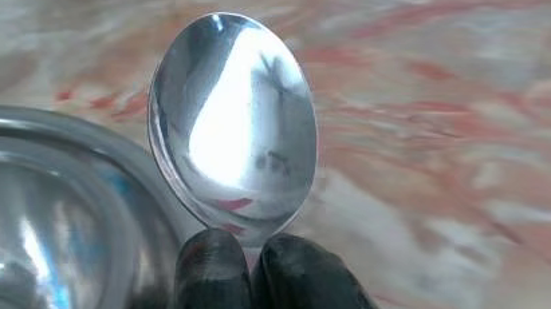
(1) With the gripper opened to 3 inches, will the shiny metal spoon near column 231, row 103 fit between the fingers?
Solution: yes
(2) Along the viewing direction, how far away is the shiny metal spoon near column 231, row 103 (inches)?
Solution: about 5.0 inches
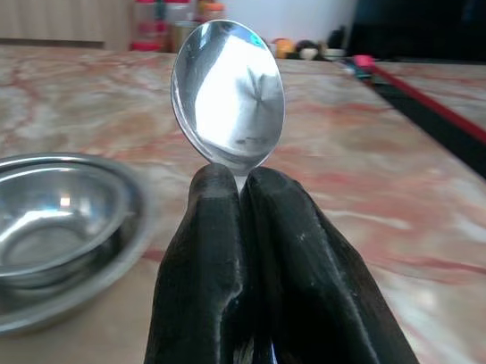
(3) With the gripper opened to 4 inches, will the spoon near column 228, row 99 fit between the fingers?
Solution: yes
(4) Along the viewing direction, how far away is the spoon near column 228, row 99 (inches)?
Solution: about 4.8 inches
